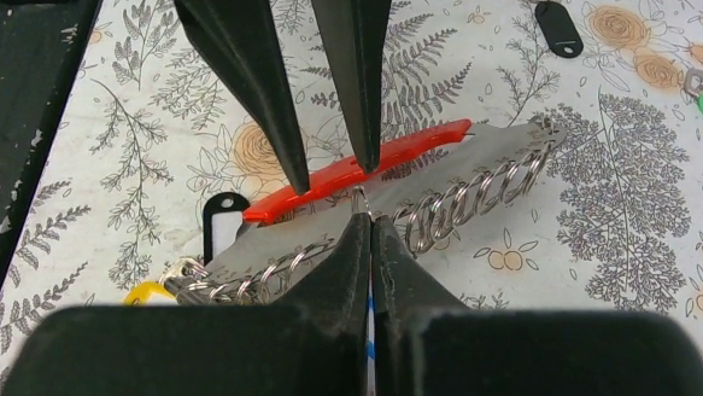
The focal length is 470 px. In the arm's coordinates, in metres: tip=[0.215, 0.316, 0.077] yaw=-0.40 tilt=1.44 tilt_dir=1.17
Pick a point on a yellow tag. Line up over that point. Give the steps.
Yellow tag: pixel (148, 293)
Spot straight below the gripper: (366, 297)
Offset right in the image ≈ -0.092 m
Offset up in the image ≈ -0.003 m
Image right, in the arm's axes = (cos(yaw), sin(yaw)) = (cos(-0.40), sin(-0.40)) = (0.921, -0.389)
Image up, in the arm's axes = (-sin(yaw), cos(yaw)) = (0.389, 0.921)
Move = offset right * image right + offset up * image up = -0.092 * (0.921, -0.389) + (-0.003) * (0.389, 0.921) = (-0.086, 0.033) m
Target = tip + move = (0.215, 0.316) + (-0.086, 0.033) = (0.129, 0.349) m
Length of the move = sqrt((-0.086)^2 + 0.033^2) = 0.092 m
Already lined up (within 0.02 m)? 0.092 >= 0.02, so no
